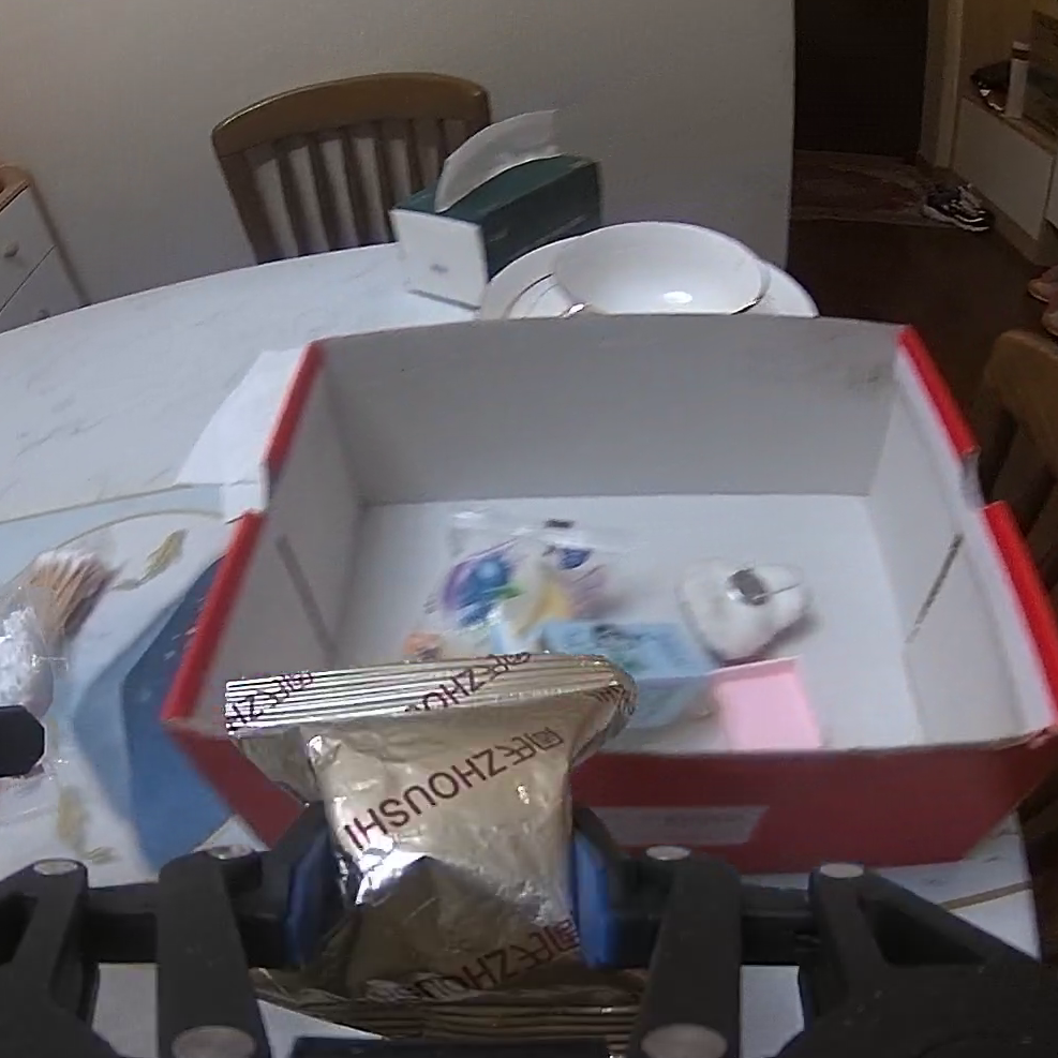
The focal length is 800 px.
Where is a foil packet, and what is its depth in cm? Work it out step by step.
Position in the image: (436, 772)
Opposite edges: (426, 662), (456, 1001)
Apparent span = sqrt((456 - 426)^2 + (1001 - 662)^2) = 340 px
Real span: about 5.5 cm
Depth = focal length * real span / apparent span = 800 * 5.5 / 340 = 12.9 cm
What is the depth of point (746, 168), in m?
1.04
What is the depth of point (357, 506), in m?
0.39
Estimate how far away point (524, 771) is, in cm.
12.0
